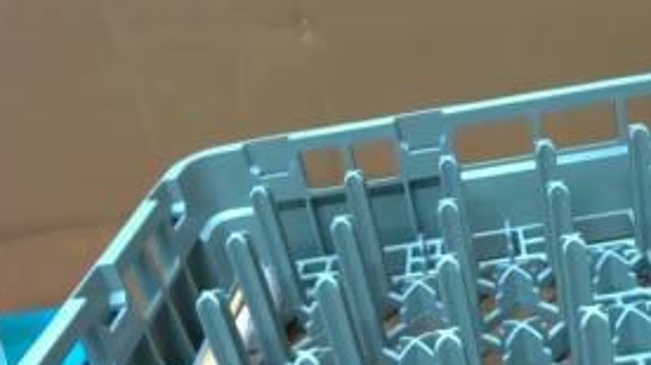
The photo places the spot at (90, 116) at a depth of 66.7 centimetres.
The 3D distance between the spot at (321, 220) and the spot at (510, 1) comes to 23.0 centimetres.
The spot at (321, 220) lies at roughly 48.4 centimetres from the camera.
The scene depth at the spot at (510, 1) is 56.8 centimetres.
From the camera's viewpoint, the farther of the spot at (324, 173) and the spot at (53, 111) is the spot at (53, 111).
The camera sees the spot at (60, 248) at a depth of 68.9 centimetres.
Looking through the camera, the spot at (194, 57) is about 62.9 centimetres away.
